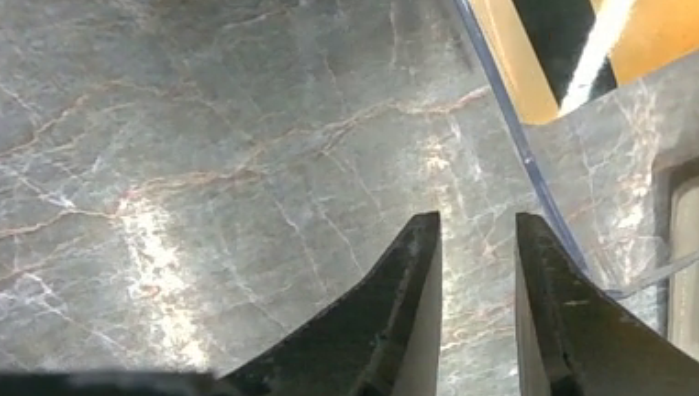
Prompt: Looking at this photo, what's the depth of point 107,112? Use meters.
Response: 0.16 meters.

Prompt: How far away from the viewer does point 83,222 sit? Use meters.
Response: 0.18 meters.

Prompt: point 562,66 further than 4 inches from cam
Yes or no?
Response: Yes.

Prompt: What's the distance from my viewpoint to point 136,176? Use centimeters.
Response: 17 centimeters.

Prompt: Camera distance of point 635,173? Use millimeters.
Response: 204 millimeters.

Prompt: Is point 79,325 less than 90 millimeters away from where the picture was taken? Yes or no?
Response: No.

